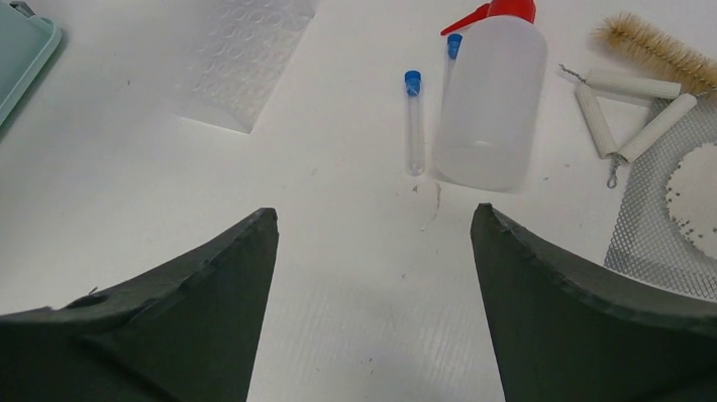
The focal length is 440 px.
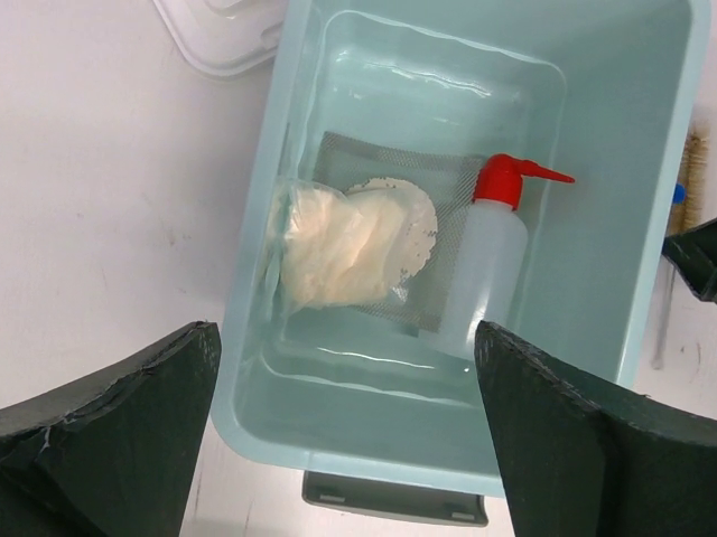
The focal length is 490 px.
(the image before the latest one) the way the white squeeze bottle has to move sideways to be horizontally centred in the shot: left.
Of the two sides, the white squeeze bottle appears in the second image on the right.
